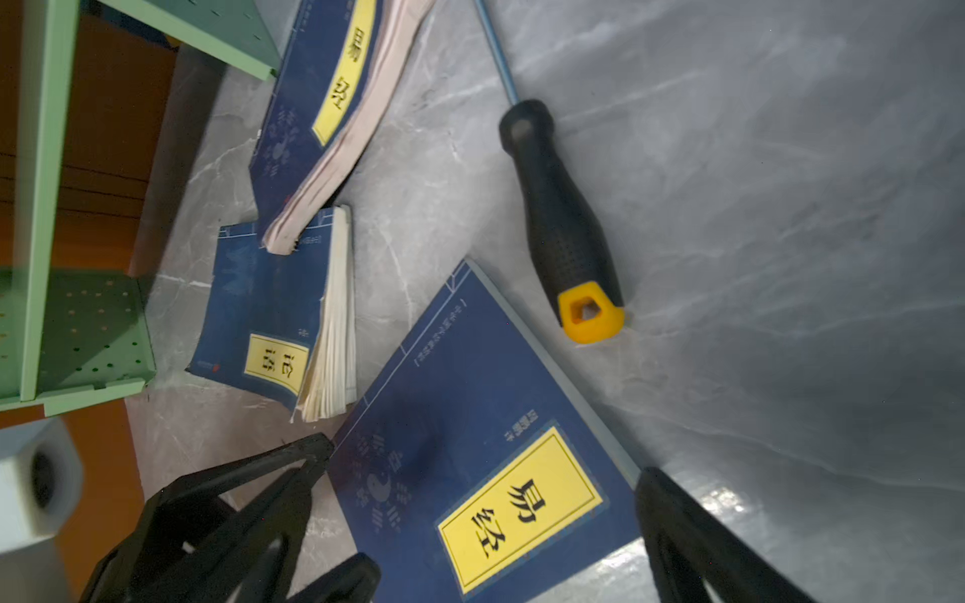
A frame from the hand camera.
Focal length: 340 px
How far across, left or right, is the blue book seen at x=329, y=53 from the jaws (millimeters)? 92 mm to the left.
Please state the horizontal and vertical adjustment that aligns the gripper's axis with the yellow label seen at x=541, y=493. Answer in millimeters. 32 mm to the right; 50 mm down.
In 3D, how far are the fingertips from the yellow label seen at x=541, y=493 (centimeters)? 6.7 cm.
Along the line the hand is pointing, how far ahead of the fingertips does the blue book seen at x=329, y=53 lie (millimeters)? 212 mm.
